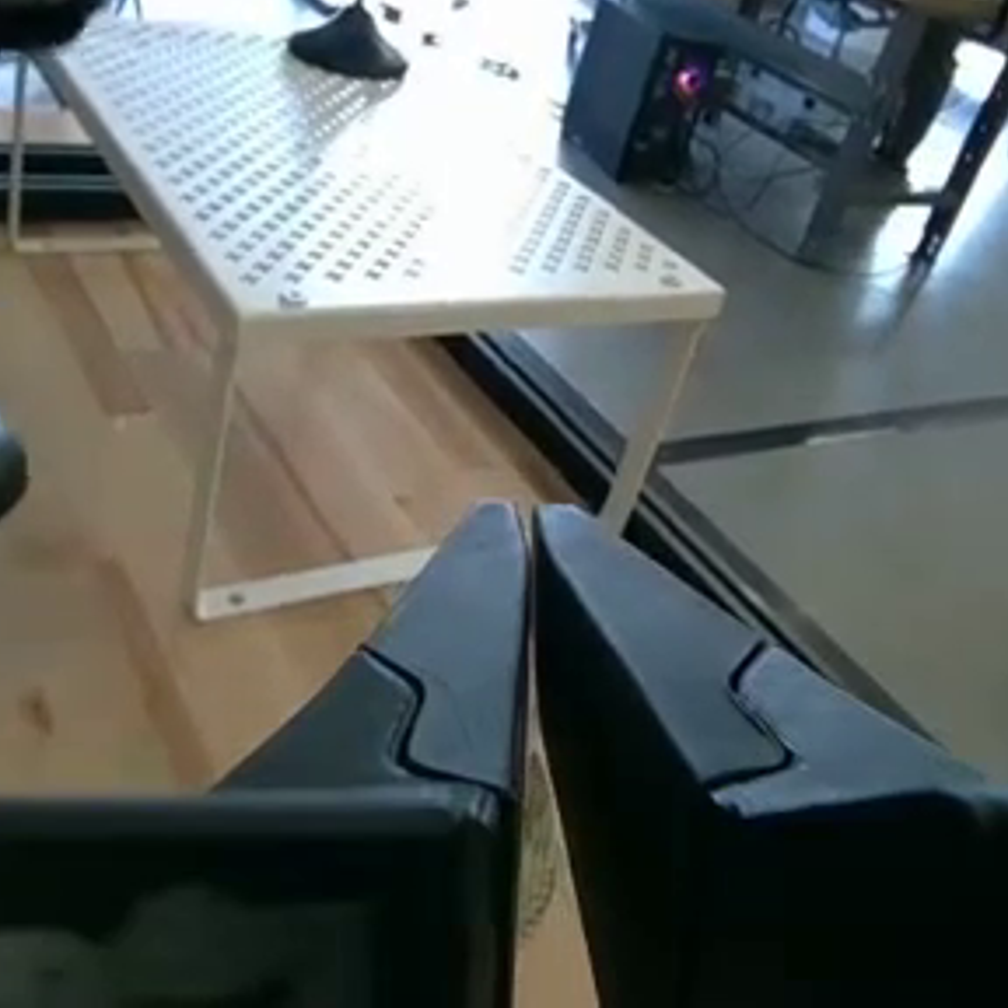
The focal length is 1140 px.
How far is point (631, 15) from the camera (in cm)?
357.1
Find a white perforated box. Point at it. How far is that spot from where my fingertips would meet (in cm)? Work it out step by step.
Where the fingertips would meet: at (551, 565), depth ≈ 10.9 cm
White perforated box: at (344, 190), depth ≈ 47.2 cm
Forward = object depth - fingertip depth = 47.2 - 10.9 = 36.3 cm
Right of the fingertips ≈ -5.0 cm
Down from the fingertips ≈ -9.3 cm
Straight-line distance = √(forward² + right² + down²) = √(36.3² + (-5.0)² + (-9.3)²) = 37.8 cm
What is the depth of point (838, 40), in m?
3.528
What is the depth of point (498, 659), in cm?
7.3
